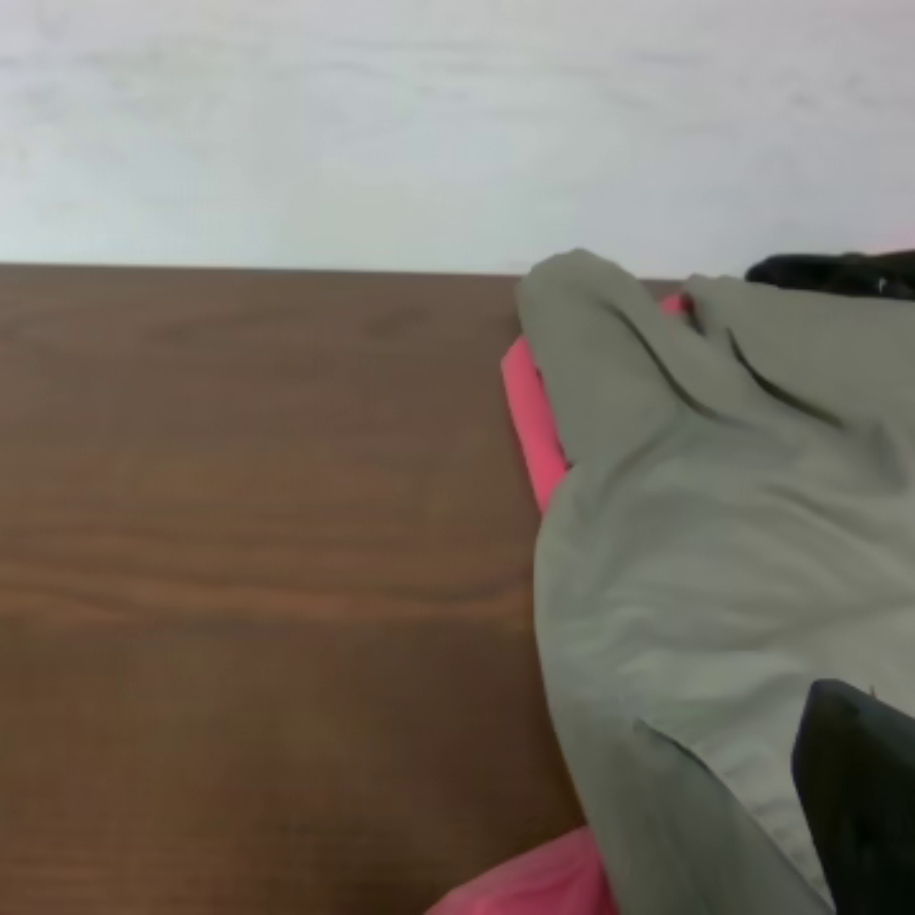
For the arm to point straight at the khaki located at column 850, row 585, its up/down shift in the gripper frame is 10.2 centimetres down.
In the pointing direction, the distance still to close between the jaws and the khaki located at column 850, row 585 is 19.0 centimetres.
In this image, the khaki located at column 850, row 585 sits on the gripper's right.
